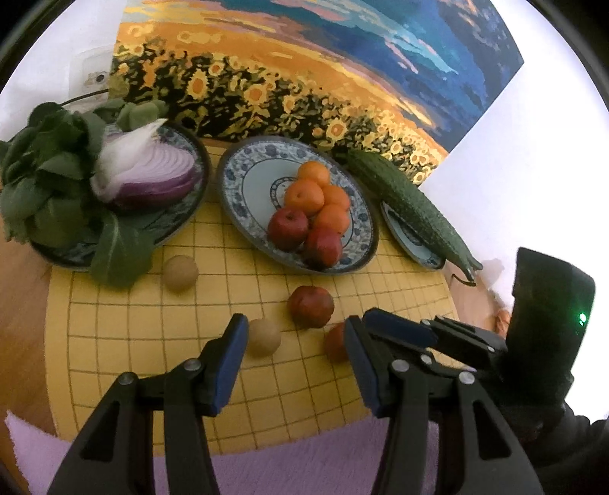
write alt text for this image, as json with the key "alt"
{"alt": "fruit and vegetables on patterned plates and a yellow grid mat, with a sunflower picture behind and black gripper fingers in front"}
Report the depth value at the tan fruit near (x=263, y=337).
5.4 in
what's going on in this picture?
black gripper fingers reach over a yellow grid mat with some round fruit on it, with plates of produce and a sunflower picture behind.
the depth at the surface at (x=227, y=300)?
6.2 in
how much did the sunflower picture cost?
can't tell from the photo
